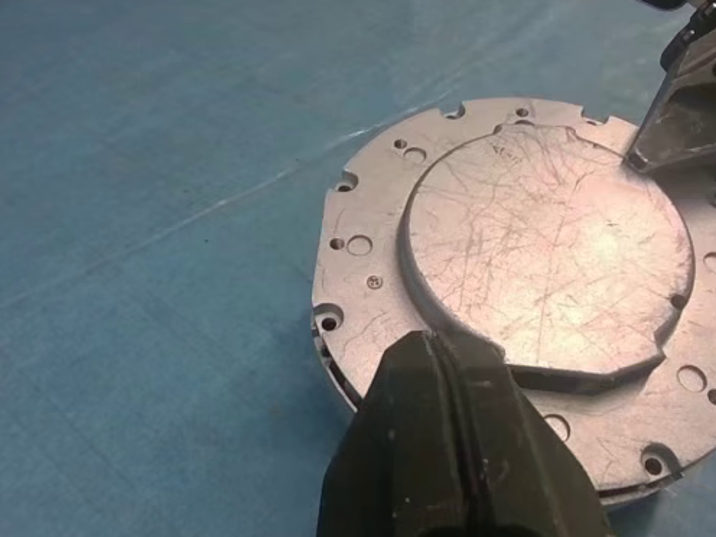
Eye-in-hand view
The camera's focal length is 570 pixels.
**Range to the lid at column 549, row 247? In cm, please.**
11.1 cm

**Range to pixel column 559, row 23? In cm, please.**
31.0 cm

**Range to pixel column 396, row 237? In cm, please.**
11.9 cm

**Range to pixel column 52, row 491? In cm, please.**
12.5 cm

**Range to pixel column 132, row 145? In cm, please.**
22.6 cm

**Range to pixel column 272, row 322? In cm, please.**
15.9 cm

